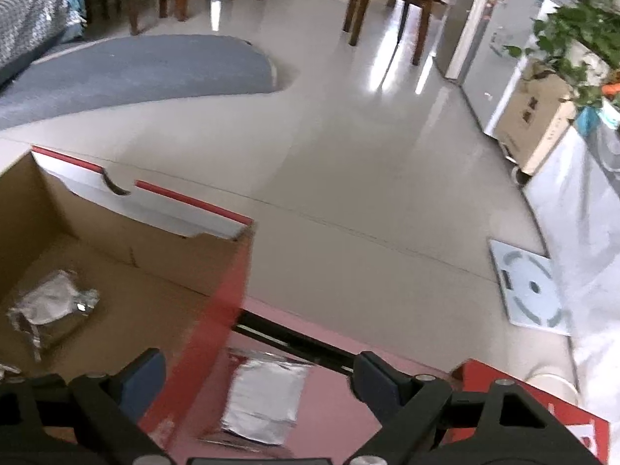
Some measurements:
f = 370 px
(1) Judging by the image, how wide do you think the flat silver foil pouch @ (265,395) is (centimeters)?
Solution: About 5.4 cm, judging by the image.
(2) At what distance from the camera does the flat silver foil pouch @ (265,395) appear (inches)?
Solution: Its depth is about 10.5 in.
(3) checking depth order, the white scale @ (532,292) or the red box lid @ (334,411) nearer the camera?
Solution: The red box lid, by the look of it.
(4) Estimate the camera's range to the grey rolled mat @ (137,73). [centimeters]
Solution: It's roughly 97.4 cm from the lens.
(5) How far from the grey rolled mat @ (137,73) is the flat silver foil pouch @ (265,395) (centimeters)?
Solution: Approximately 105.9 cm.
